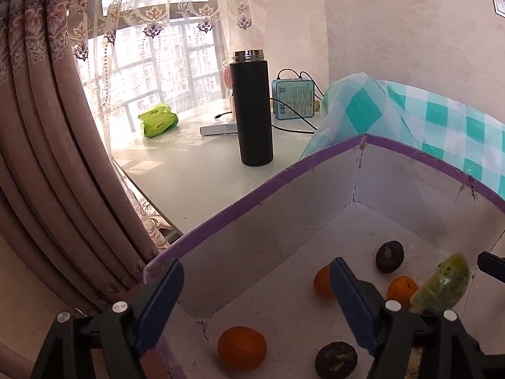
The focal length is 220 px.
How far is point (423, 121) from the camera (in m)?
0.375
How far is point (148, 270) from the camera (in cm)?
13.5
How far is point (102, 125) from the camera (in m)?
0.518
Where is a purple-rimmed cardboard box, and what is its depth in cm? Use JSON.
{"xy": [240, 205], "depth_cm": 18.3}
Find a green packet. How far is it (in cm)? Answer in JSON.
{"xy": [158, 121], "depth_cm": 64.2}
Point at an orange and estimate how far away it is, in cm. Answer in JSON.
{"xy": [322, 283], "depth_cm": 21.2}
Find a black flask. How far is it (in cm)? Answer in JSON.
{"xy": [253, 112], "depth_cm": 35.8}
